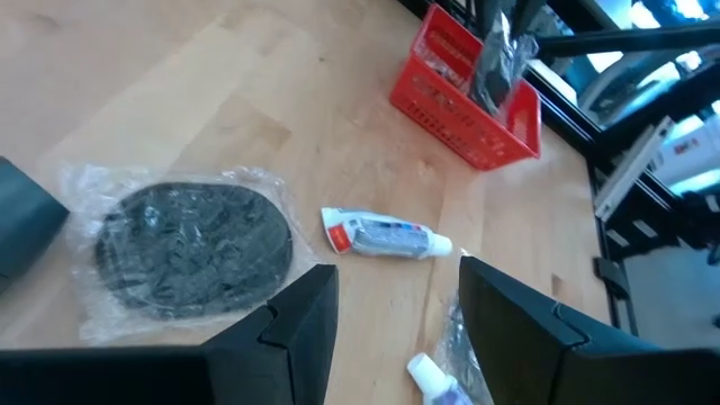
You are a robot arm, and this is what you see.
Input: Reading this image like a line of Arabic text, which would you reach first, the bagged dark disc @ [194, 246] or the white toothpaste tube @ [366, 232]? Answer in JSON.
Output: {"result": "the white toothpaste tube"}
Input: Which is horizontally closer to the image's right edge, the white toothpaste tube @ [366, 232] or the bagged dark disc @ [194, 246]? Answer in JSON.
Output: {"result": "the white toothpaste tube"}
